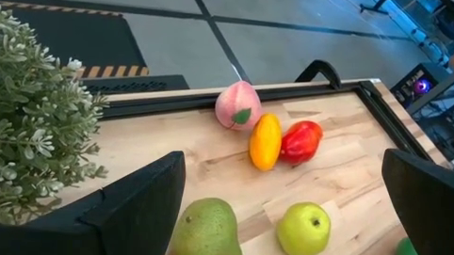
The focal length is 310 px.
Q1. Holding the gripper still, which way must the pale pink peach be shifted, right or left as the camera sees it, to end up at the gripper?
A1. right

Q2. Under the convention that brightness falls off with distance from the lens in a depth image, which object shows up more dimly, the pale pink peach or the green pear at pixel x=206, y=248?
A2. the pale pink peach

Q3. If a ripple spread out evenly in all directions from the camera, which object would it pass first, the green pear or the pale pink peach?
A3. the green pear

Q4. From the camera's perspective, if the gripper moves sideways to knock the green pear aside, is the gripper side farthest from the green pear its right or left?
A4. right

